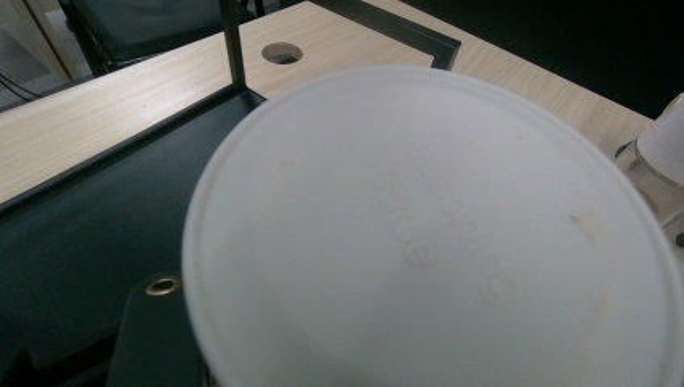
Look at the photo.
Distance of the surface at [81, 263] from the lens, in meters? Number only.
0.229
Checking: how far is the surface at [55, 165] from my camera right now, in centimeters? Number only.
28.6
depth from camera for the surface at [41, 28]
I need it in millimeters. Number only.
1219
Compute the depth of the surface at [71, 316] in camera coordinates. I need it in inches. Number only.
8.2
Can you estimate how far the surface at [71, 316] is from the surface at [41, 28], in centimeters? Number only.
149.9
